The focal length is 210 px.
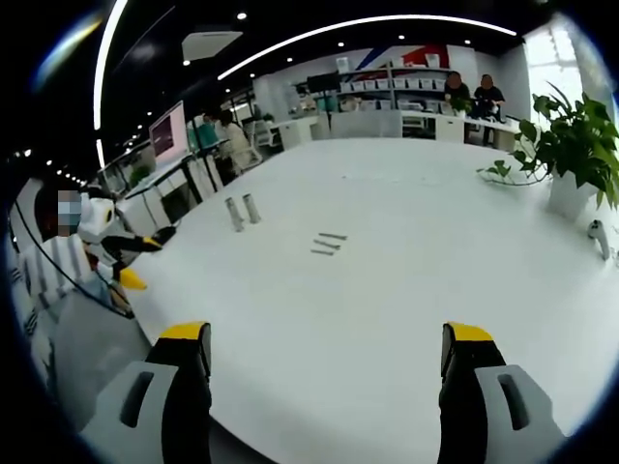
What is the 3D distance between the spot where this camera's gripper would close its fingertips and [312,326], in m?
0.105

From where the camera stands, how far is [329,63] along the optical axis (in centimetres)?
384.6

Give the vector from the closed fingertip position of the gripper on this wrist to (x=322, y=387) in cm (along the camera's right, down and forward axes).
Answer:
(-0.1, 8.5, 3.4)

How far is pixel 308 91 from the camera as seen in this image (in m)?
4.270

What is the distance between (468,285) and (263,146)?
390.7 centimetres

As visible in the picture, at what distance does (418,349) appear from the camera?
0.558 feet

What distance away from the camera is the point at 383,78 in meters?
3.675

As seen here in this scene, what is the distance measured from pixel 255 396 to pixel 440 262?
289mm

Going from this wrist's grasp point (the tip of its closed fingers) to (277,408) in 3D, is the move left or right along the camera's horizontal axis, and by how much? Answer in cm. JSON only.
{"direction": "left", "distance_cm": 4.6}

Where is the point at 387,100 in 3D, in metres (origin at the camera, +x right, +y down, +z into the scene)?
(1.640, -3.292, 3.988)

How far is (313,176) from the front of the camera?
612 mm

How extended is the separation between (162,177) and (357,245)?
0.747 meters

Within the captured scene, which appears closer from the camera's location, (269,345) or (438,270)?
(269,345)

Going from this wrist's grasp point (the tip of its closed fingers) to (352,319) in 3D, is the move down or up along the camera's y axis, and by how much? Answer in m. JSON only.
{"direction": "down", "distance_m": 0.034}

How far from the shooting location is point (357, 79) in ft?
13.041

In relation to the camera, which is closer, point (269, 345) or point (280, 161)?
point (269, 345)

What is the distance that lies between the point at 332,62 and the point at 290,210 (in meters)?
5.482

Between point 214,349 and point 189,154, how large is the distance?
75.2cm

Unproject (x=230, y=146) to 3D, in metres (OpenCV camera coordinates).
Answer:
(-1.056, -1.059, 2.106)

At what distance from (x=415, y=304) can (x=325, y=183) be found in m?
0.419

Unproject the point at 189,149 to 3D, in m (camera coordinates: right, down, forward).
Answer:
(-0.528, -0.349, 0.652)

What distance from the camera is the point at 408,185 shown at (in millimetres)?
464

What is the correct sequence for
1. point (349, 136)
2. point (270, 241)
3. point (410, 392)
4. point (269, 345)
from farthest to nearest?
point (349, 136)
point (270, 241)
point (269, 345)
point (410, 392)

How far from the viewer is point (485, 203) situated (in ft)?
1.137

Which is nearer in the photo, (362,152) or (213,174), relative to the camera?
(362,152)

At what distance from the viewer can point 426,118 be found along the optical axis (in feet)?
10.432

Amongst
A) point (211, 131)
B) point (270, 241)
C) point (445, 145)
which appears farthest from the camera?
point (211, 131)
